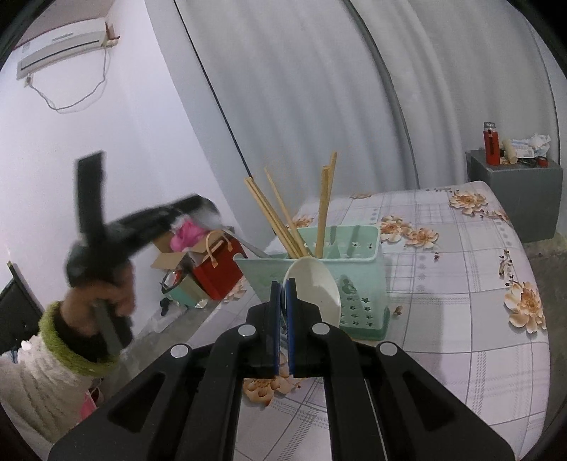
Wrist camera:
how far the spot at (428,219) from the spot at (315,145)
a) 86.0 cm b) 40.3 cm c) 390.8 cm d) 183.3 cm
a) 86.0 cm
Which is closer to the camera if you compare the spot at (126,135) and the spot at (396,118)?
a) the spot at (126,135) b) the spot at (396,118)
b) the spot at (396,118)
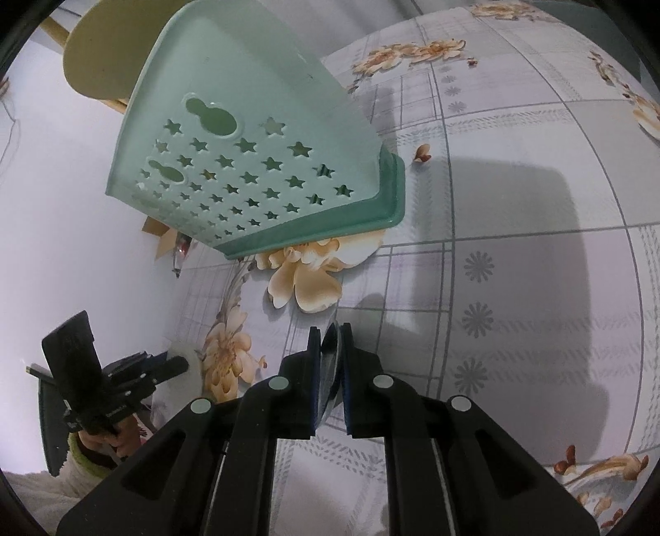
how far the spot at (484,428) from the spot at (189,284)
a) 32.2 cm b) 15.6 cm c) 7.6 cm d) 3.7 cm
a) 32.2 cm
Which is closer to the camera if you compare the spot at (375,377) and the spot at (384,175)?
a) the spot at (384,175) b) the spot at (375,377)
b) the spot at (375,377)
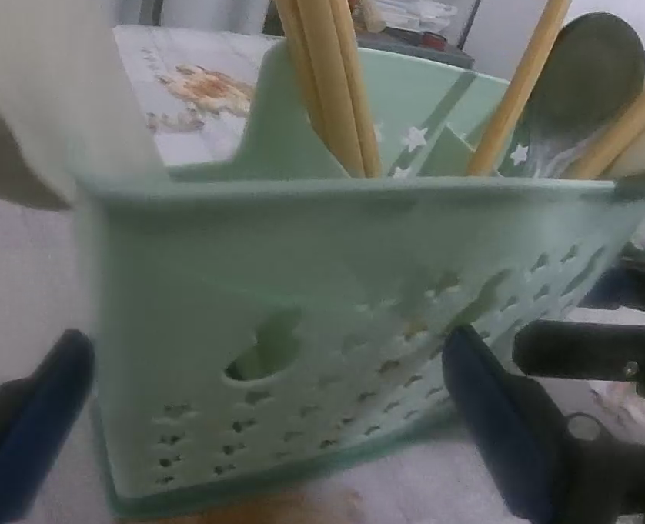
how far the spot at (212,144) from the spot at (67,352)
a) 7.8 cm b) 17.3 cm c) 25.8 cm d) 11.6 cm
c) 25.8 cm
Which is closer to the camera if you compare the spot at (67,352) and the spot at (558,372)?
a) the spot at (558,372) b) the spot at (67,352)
b) the spot at (67,352)
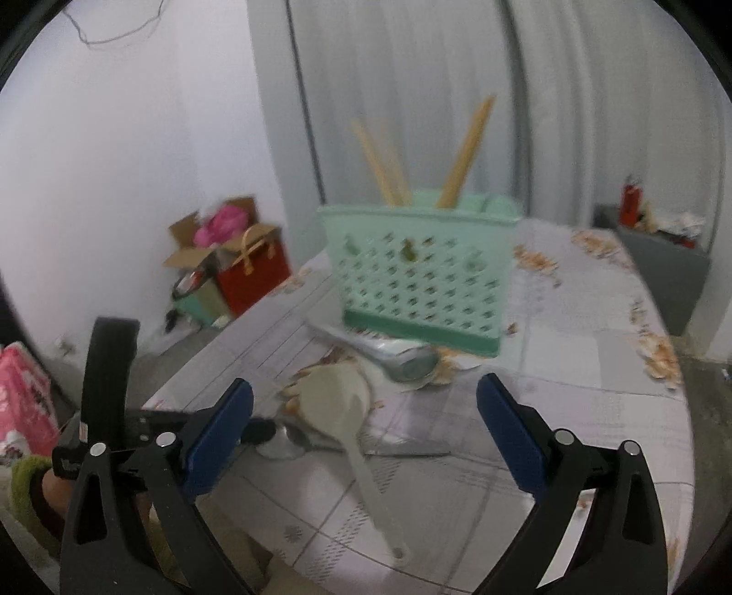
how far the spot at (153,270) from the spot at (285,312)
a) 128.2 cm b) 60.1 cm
a) 128.2 cm
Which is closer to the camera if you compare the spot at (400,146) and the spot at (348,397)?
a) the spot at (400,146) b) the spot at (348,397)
b) the spot at (348,397)
